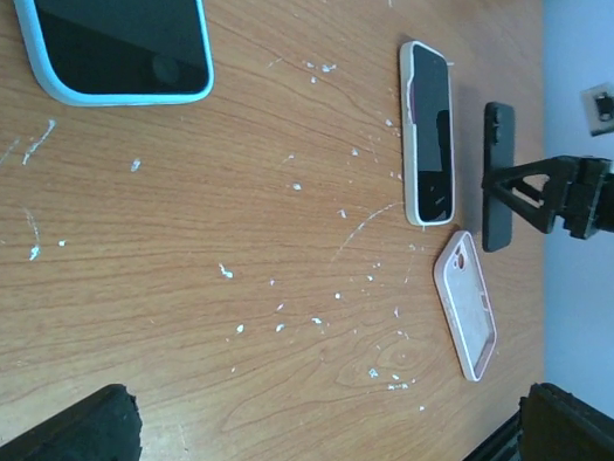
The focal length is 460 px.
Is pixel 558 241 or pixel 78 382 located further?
pixel 558 241

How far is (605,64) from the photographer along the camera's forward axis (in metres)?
0.720

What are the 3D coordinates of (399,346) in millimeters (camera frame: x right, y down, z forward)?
(75, 95, 367)

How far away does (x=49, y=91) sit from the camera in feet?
0.558

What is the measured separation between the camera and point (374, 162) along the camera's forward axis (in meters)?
0.345

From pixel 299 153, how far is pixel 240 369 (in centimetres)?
13.0

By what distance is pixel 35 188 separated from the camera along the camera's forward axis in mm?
170

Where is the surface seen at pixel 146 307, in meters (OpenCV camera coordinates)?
(-0.070, 0.034, 0.201)

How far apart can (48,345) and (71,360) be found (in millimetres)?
11

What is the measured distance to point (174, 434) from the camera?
21.0cm

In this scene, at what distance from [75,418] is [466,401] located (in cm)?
47.1

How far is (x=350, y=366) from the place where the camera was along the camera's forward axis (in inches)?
12.41

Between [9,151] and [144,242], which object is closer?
[9,151]

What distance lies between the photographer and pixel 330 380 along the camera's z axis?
29.8 centimetres

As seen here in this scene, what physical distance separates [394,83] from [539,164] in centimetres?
14.3

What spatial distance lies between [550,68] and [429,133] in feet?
1.743

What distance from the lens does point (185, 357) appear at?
0.216 m

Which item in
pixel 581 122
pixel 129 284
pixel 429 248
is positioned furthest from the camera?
pixel 581 122

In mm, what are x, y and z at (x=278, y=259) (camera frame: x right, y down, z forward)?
(-16, 17, 265)

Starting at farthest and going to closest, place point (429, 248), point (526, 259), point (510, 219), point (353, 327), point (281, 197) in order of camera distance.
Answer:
point (526, 259) > point (510, 219) > point (429, 248) > point (353, 327) > point (281, 197)

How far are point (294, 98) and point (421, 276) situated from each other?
0.202 m

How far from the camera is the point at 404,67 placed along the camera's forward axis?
369mm

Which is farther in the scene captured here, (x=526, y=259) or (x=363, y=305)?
(x=526, y=259)
